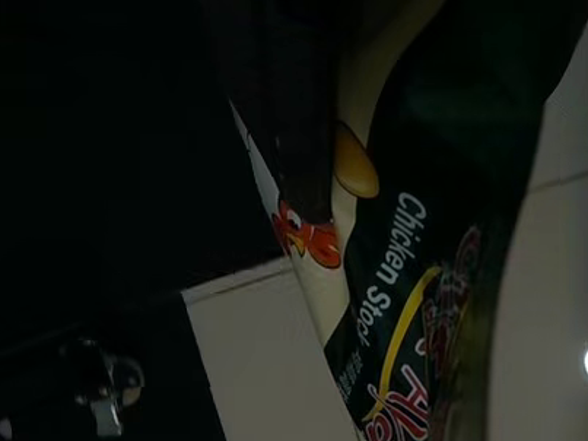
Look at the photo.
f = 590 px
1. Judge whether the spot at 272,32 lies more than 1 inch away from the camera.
Yes
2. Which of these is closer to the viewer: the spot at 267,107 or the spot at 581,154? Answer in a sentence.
In the comparison between the spot at 267,107 and the spot at 581,154, the closer to the camera is the spot at 267,107.
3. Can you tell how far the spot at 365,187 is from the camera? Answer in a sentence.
Seen from the camera, the spot at 365,187 lies at a depth of 3.4 inches.
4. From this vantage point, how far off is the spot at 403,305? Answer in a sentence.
The spot at 403,305 is at a depth of 3.8 inches.
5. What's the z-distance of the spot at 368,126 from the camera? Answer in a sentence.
The distance from the camera to the spot at 368,126 is 3.1 inches.
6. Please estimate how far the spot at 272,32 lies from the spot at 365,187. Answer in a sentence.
The vector from the spot at 272,32 to the spot at 365,187 has a length of 1.1 inches.
